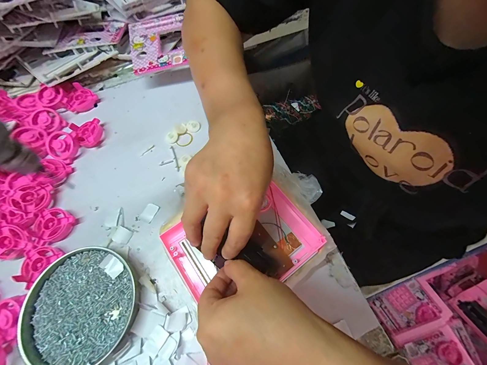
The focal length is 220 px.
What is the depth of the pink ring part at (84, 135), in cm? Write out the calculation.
Edge pixels: (70, 133), (103, 133)
Actual size ≈ 5.9 cm
Size in pixels = 103 - 70 = 33 px
Depth = focal length * actual size / size in pixels = 220 * 5.9 / 33 = 39.3 cm
